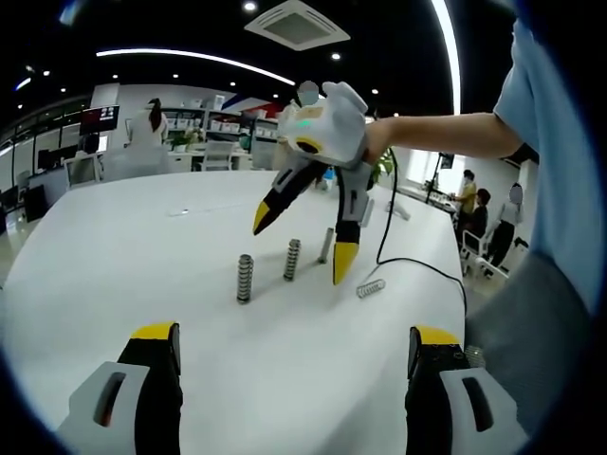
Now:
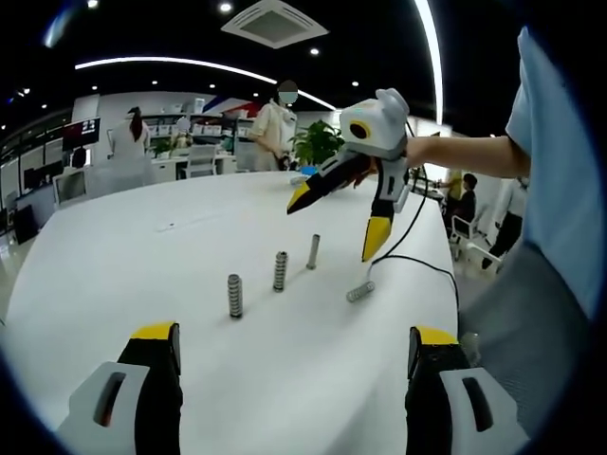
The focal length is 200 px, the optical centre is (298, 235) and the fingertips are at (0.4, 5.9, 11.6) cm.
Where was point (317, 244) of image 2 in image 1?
[330, 237]
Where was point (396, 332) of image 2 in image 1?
[401, 333]
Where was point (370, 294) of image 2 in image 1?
[379, 292]
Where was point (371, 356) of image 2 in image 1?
[376, 353]
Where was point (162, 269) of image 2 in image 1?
[171, 252]
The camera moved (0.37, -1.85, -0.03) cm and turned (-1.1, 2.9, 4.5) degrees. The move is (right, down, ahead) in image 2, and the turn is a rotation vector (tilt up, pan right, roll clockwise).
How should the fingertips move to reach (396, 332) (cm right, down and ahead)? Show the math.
Same point in image 1: (401, 333)
Lens distortion: too large to triangulate
Depth ≈ 21.0 cm
Right of the camera ≈ 12.5 cm
Down from the camera ≈ 12.2 cm
From the fingertips = (right, down, depth) - fingertips = (12.5, 12.2, 21.0) - (0.4, 5.9, 11.6) = (12.1, 6.3, 9.4) cm
Between the fingers? no
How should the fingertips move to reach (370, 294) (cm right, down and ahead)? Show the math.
Same point in image 1: (379, 292)
Lens distortion: small
Without the rotation = (379, 292) rotated by (1.1, -2.9, -4.5) degrees = (371, 281)
Shift in y = 281 - 294 = -13 px
Pixels from centre = 281 - 235 = 46 px
Depth = (focal length * move down - pixels from centre * move ahead) / shift = (200 * (-1.85) - 46 * (-0.03)) / (-13) = (-370 - (-1.38)) / (-13) = -368.62 / (-13) = 28.4 cm
Right of the camera ≈ 11.0 cm
Down from the camera ≈ 9.0 cm
From the fingertips = (right, down, depth) - fingertips = (11.0, 9.0, 28.4) - (0.4, 5.9, 11.6) = (10.6, 3.1, 16.8) cm
Between the fingers? no
